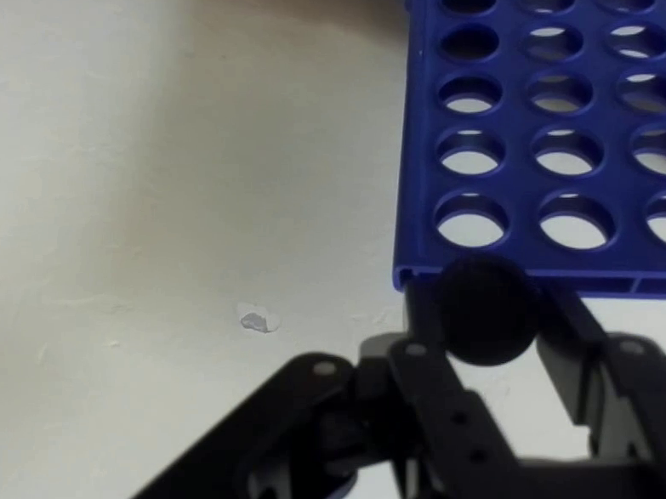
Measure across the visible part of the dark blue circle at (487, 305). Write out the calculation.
Real size ~ 2.9 cm
Edge pixels: (476, 255), (501, 364)
Size in pixels = sqrt((501 - 476)**2 + (364 - 255)**2) = 112 px
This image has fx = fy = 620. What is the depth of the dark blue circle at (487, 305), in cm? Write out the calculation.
Depth = focal length * real size / size in pixels = 620 * 2.9 / 112 = 16.1 cm
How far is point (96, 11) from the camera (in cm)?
34.0
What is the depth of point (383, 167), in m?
0.378
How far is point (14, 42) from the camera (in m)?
0.309
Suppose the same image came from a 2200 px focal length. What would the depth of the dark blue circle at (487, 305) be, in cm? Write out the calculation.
Depth = focal length * real size / size in pixels = 2200 * 2.9 / 112 = 57.0 cm
